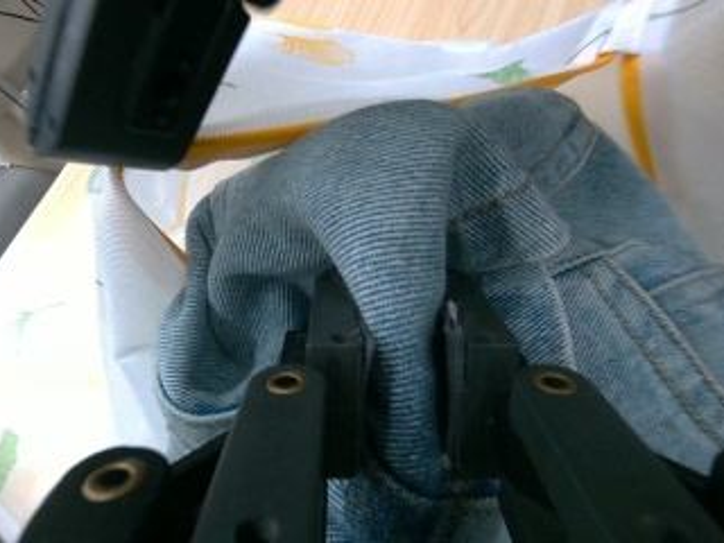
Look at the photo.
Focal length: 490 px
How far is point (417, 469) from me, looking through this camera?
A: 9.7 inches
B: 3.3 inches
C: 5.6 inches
B
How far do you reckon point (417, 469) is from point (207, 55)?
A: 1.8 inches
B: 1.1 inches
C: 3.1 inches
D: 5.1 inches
C
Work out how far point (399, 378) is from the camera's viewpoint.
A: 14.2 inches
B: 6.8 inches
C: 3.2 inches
C
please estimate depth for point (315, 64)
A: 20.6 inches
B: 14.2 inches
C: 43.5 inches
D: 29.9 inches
B
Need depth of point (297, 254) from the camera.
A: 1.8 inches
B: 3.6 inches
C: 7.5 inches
B
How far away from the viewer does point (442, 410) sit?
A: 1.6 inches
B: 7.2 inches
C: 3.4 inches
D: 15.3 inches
C
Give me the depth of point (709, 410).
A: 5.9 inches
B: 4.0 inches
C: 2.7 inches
B
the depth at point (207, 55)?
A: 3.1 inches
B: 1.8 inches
A
